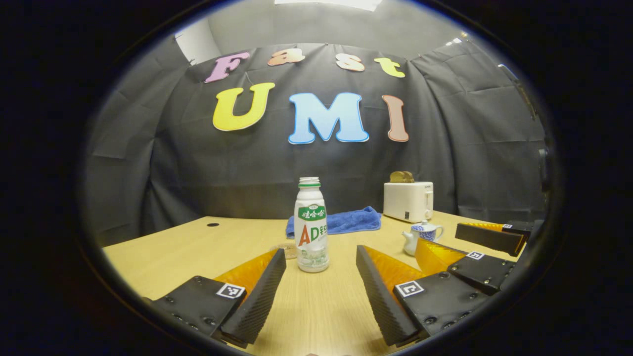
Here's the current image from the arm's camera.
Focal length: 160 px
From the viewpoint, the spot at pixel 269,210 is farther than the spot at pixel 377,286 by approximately 600 millimetres.
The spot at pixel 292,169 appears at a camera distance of 668 millimetres.
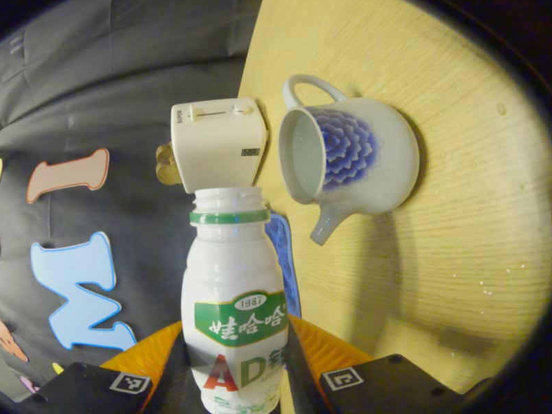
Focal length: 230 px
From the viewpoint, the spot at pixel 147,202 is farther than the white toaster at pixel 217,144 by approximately 146 millimetres.
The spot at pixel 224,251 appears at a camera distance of 89 millimetres.
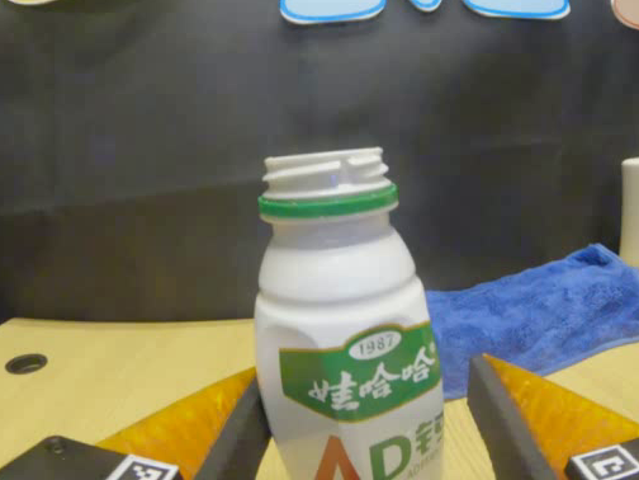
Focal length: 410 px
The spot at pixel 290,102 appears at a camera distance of 399 millimetres.
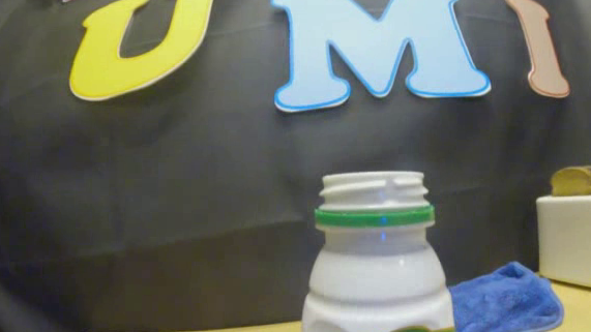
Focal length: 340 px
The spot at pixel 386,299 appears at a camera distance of 82 millimetres.
